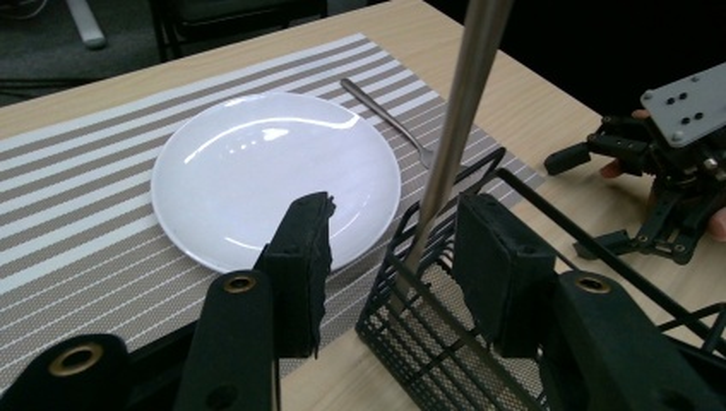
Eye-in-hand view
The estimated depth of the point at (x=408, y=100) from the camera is 41.6 cm.
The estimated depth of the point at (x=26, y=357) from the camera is 22.3 cm.
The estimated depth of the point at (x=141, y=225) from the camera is 28.4 cm.
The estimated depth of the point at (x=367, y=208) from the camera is 31.1 cm.
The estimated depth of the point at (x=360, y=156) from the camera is 34.5 cm.
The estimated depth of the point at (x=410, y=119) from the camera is 39.6 cm.
